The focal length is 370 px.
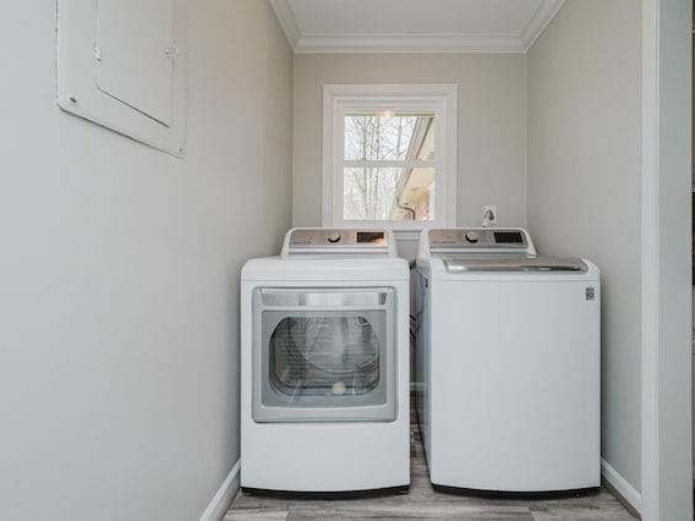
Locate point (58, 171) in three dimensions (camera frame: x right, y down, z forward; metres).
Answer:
(-0.54, -0.17, 0.72)

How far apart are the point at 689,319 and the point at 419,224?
5.20 ft

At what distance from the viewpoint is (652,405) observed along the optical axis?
1305 mm

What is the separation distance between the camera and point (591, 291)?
4.80ft

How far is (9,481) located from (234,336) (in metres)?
0.94

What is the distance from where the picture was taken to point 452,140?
2.58 metres

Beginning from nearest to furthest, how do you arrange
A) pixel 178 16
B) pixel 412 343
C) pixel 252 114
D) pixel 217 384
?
pixel 178 16
pixel 217 384
pixel 252 114
pixel 412 343

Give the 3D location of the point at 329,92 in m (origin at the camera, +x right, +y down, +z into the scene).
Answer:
(-0.12, -1.17, 2.61)

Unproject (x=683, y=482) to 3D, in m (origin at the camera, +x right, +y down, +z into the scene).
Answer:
(1.19, 0.79, 1.28)

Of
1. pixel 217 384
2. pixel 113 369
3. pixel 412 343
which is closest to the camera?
pixel 113 369

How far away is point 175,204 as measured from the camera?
3.70ft

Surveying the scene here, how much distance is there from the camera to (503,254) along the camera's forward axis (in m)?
2.13

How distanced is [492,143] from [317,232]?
4.61 ft

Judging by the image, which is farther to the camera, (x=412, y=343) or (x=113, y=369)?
(x=412, y=343)

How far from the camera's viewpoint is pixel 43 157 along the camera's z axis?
69 centimetres

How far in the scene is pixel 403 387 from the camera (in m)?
1.48

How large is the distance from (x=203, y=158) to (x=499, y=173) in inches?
79.5

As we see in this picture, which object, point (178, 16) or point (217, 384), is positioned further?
point (217, 384)

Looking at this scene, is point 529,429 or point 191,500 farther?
point 529,429

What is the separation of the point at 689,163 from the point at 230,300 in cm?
178

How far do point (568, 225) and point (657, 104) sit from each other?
0.75 metres

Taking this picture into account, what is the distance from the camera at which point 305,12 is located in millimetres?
2285

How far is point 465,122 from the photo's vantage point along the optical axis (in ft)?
8.43
